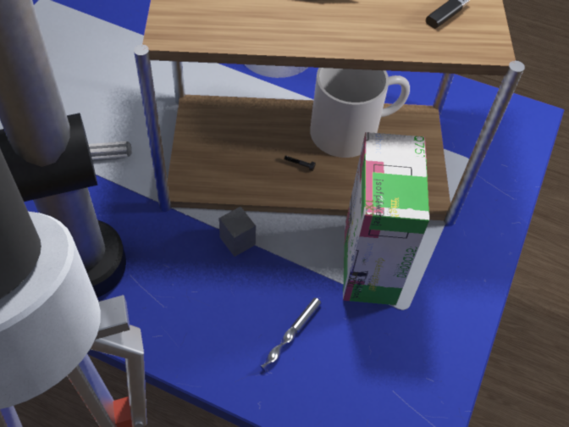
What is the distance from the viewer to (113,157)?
2.859 feet

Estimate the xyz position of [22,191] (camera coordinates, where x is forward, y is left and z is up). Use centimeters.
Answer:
(60.8, 22.7, 1.9)

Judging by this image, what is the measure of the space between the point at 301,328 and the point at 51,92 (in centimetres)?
36.1

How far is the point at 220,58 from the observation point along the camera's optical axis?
64.7cm

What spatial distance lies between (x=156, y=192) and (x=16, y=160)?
10.64 inches

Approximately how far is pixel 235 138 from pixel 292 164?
0.266 feet

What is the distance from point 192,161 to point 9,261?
0.60 m

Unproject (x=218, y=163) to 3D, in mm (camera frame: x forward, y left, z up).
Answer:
(870, 81, 62)

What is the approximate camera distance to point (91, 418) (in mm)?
1360

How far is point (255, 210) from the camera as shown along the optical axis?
84.6 cm

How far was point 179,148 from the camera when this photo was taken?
880 millimetres

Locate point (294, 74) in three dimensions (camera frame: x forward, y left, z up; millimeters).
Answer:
(977, -13, 190)

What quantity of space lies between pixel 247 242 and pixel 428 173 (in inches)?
9.53

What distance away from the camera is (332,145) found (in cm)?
87.0

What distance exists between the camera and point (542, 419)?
141.1cm

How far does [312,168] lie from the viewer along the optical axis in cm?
86.2

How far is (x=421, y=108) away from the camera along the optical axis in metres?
0.94
